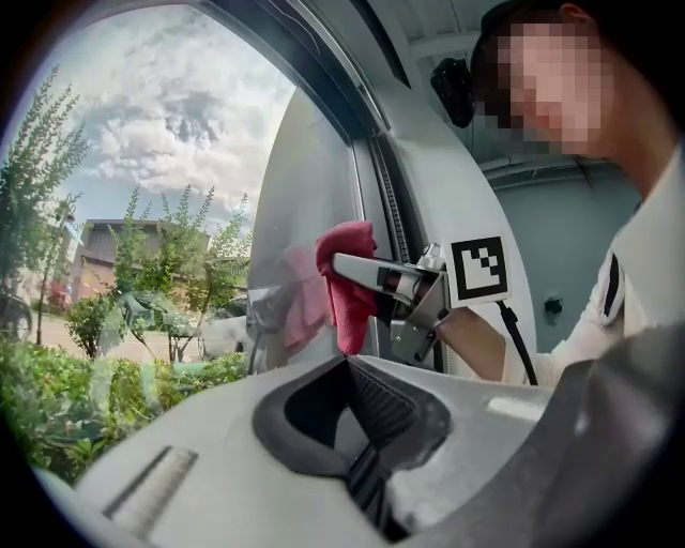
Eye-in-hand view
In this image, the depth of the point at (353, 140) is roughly 479 mm.
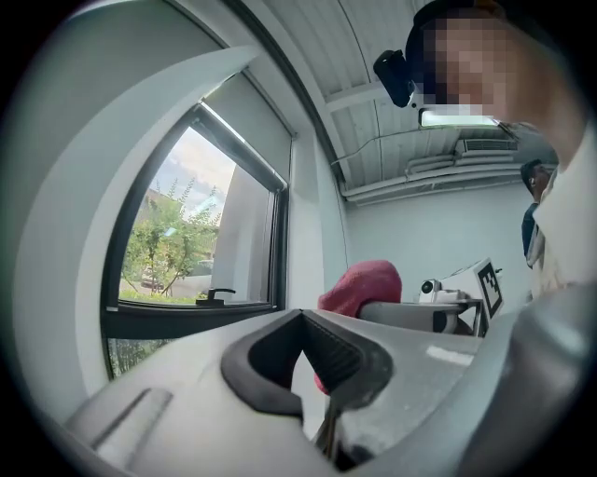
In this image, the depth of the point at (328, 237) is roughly 918 mm.
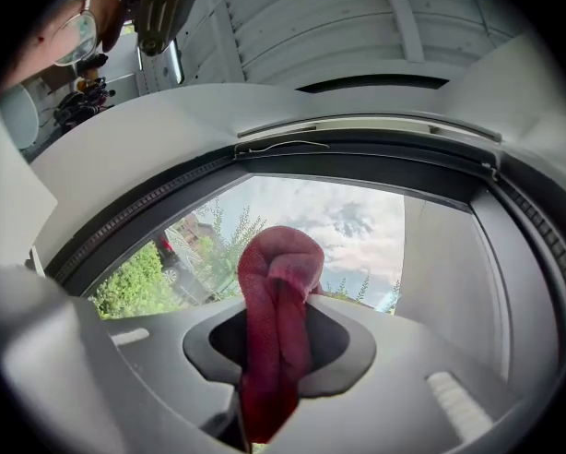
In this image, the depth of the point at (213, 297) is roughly 3014 mm.
